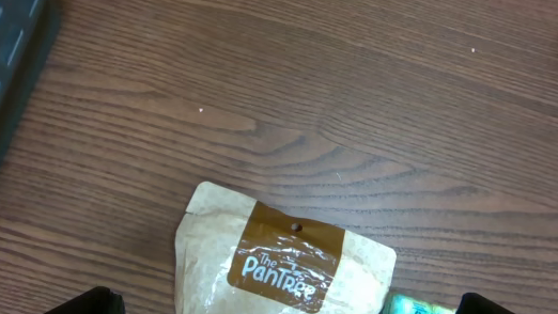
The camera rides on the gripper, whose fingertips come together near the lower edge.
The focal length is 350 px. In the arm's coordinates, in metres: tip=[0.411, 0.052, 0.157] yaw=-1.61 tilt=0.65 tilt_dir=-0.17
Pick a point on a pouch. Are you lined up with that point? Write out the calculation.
Pouch: pixel (276, 258)
Where the gripper would land if lowered vertically: (263, 274)
Gap right in the picture ~ 0.009 m
Gap up in the picture ~ 0.010 m
Picture right, in the arm's axes = (cos(yaw), sin(yaw)) = (cos(-1.61), sin(-1.61)) = (-0.039, -0.999)
Picture up, in the arm's axes = (-sin(yaw), cos(yaw)) = (0.999, -0.039)
Move = gap right * picture right + gap up * picture up = 0.009 * (-0.039, -0.999) + 0.010 * (0.999, -0.039) = (0.010, -0.009) m
Target = tip + move = (0.411, 0.052) + (0.010, -0.009) = (0.421, 0.043) m
Distance to move = sqrt(0.010**2 + (-0.009)**2) = 0.013 m
Lined up (within 0.02 m)? 0.013 < 0.02, so yes
